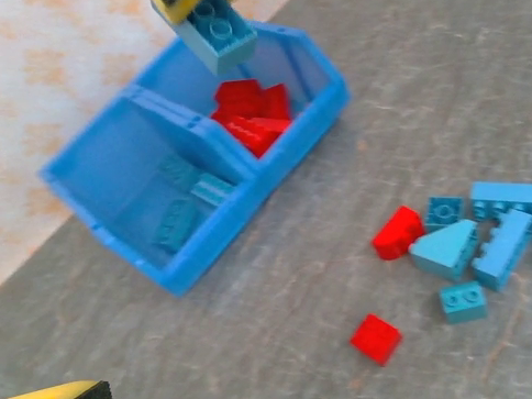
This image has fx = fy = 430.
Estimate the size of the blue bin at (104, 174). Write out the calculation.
Actual span ≈ 30.1 cm
Edges: (103, 242), (307, 37)
Apparent span = sqrt((307 - 103)^2 + (242 - 37)^2) = 289 px
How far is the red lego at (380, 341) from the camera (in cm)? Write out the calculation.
Actual span ≈ 3.3 cm
Edges: (360, 327), (392, 350)
Apparent span = sqrt((392 - 360)^2 + (350 - 327)^2) = 39 px
Depth = focal length * actual span / apparent span = 430 * 3.3 / 39 = 36.4 cm
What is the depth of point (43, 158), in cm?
60.7
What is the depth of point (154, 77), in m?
0.564
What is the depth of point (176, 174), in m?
0.582
